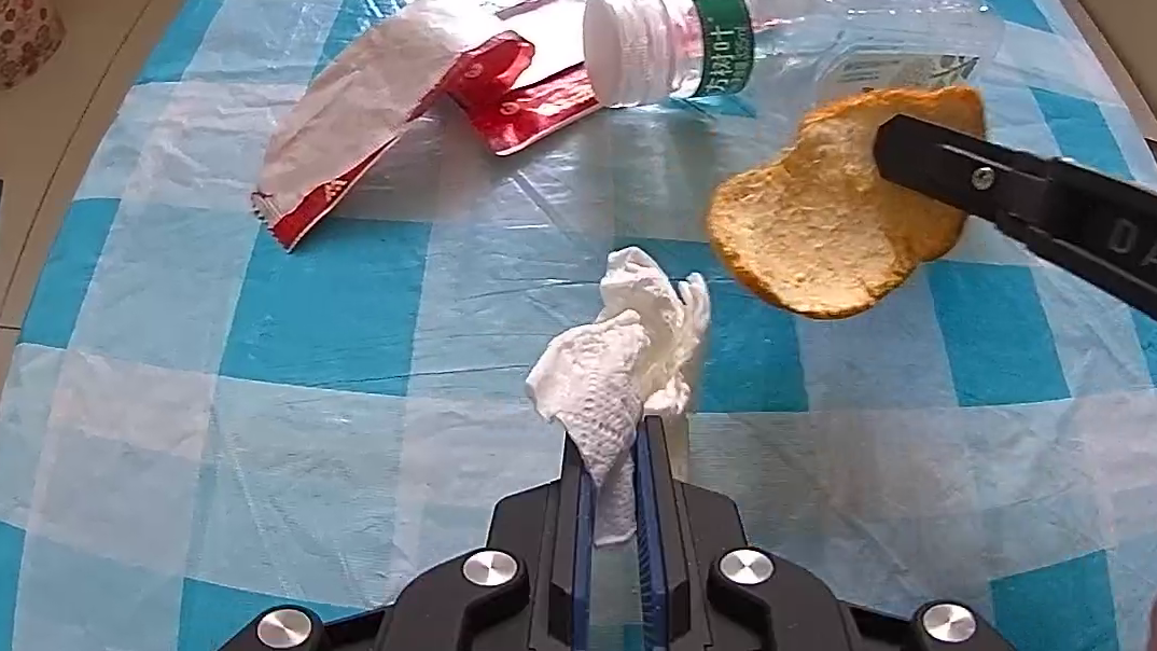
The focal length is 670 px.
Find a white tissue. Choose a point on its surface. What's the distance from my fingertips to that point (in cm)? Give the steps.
Where the fingertips would meet: pixel (601, 442), depth ≈ 13.1 cm
White tissue: pixel (633, 364), depth ≈ 12.2 cm
Ahead = object depth - fingertip depth = 12.2 - 13.1 = -0.9 cm
Right of the fingertips ≈ 0.6 cm
Down from the fingertips ≈ -1.7 cm
Distance = √(ahead² + right² + down²) = √((-0.9)² + 0.6² + (-1.7)²) = 2.0 cm
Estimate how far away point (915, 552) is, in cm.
15.9
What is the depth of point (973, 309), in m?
0.21
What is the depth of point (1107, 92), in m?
0.30
